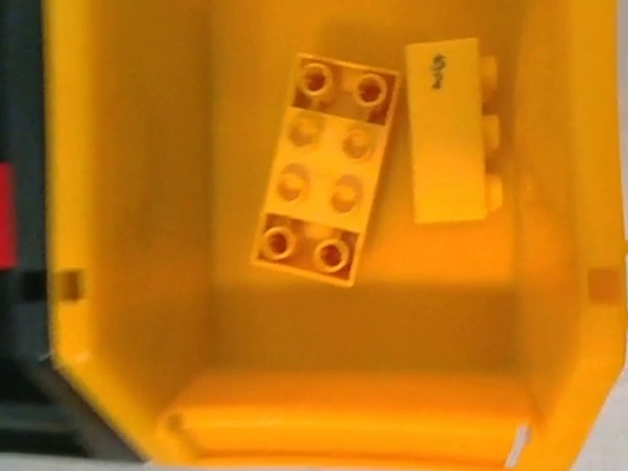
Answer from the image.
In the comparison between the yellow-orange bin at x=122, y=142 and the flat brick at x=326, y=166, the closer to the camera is the yellow-orange bin.
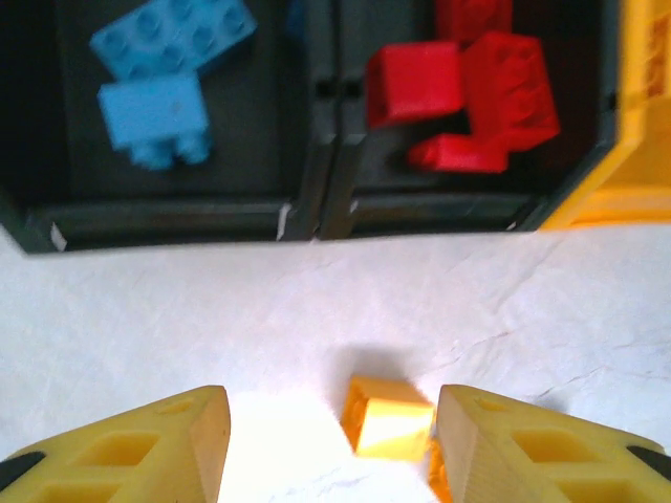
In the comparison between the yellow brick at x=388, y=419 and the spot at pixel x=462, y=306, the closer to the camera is the yellow brick at x=388, y=419.
